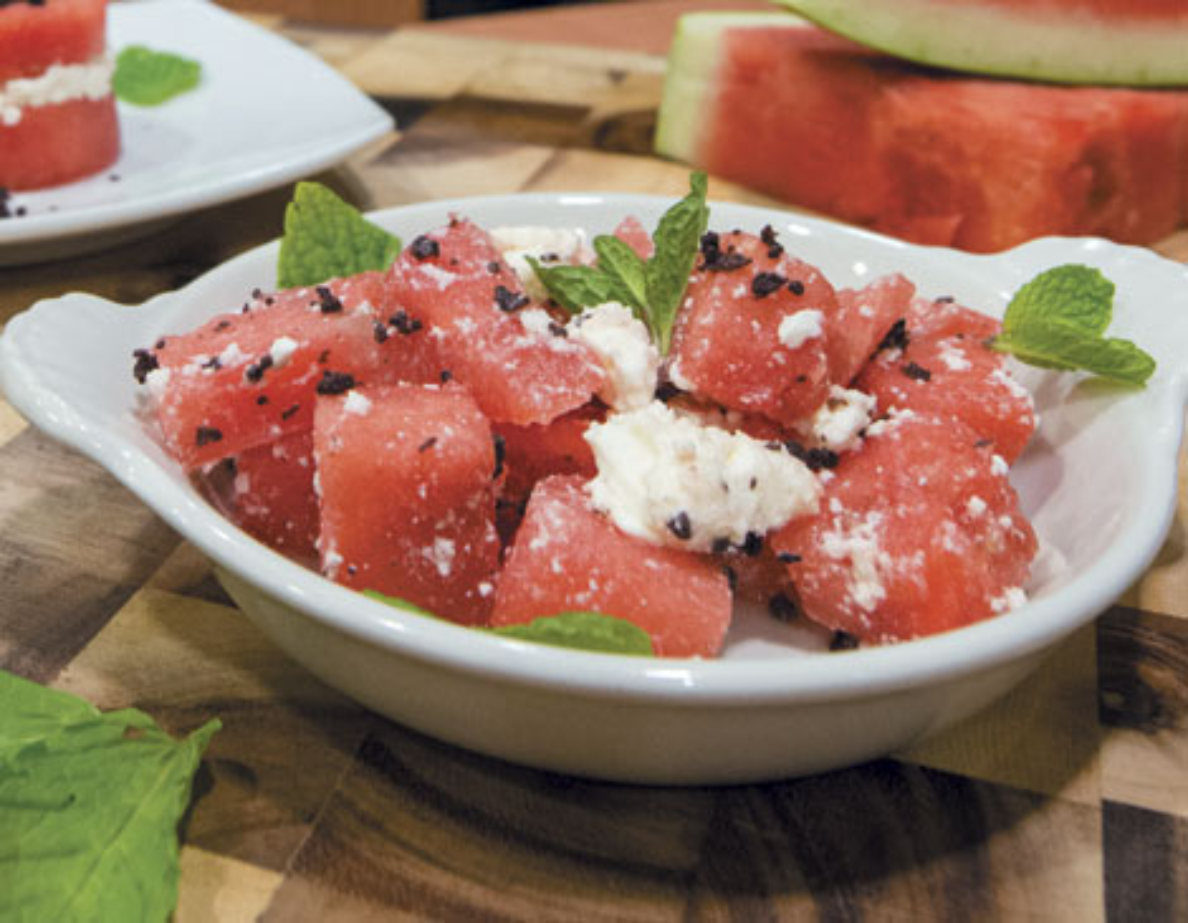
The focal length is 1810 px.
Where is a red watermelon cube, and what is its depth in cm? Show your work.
Position in the image: (911, 534)
Opposite edges: (797, 587), (1012, 489)
Apparent span = √((1012 − 797)² + (587 − 489)²) = 236 px
Real span ≈ 3.6 cm
Depth = focal length × real span ÷ apparent span = 1810 × 3.6 ÷ 236 = 27.6 cm
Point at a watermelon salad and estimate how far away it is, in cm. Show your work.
Position in the image: (612, 436)
Opposite edges: (142, 390), (1007, 466)
Apparent span = √((1007 − 142)² + (466 − 390)²) = 868 px
Real span ≈ 13.3 cm
Depth = focal length × real span ÷ apparent span = 1810 × 13.3 ÷ 868 = 27.7 cm
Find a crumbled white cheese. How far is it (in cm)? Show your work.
Position in the image: (693, 481)
Opposite edges: (595, 458), (815, 504)
Apparent span = √((815 − 595)² + (504 − 458)²) = 225 px
Real span ≈ 3.3 cm
Depth = focal length × real span ÷ apparent span = 1810 × 3.3 ÷ 225 = 26.5 cm
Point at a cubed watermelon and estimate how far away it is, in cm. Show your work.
Position in the image: (279, 365)
Opposite edges: (155, 408), (405, 319)
Apparent span = √((405 − 155)² + (408 − 319)²) = 265 px
Real span ≈ 4.1 cm
Depth = focal length × real span ÷ apparent span = 1810 × 4.1 ÷ 265 = 28.0 cm
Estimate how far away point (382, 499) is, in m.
0.26
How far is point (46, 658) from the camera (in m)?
0.29
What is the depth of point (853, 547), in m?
0.27
